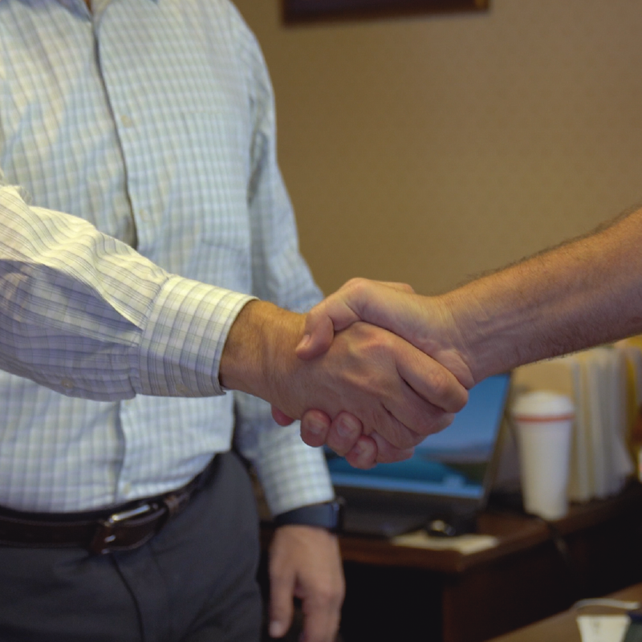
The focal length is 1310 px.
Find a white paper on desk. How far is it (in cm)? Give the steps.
Pixel: (446, 542)
Opposite edges: (391, 539), (497, 544)
Span in pixels = sqrt((497 - 391)^2 + (544 - 539)^2) = 106 px
Real span ≈ 13.8 cm
Distance = focal length * real span / span in pixels = 1310 * 13.8 / 106 = 170.5 cm
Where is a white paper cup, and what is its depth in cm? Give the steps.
Pixel: (544, 451)
Opposite edges: (542, 390), (546, 518)
Span in pixels = sqrt((546 - 542)^2 + (518 - 390)^2) = 128 px
Real span ≈ 17.7 cm
Distance = focal length * real span / span in pixels = 1310 * 17.7 / 128 = 181.1 cm
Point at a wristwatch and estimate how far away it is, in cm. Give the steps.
Pixel: (314, 516)
Opposite edges: (274, 519), (343, 514)
Span in pixels = sqrt((343 - 274)^2 + (519 - 514)^2) = 69 px
Real span ≈ 7.6 cm
Distance = focal length * real span / span in pixels = 1310 * 7.6 / 69 = 144.3 cm
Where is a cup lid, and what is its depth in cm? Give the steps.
Pixel: (542, 406)
Opposite edges: (512, 407), (574, 406)
Span in pixels = sqrt((574 - 512)^2 + (407 - 406)^2) = 62 px
Real span ≈ 8.5 cm
Distance = focal length * real span / span in pixels = 1310 * 8.5 / 62 = 179.6 cm
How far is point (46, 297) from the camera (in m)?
1.193
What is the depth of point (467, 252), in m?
2.131
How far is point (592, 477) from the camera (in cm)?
189.2
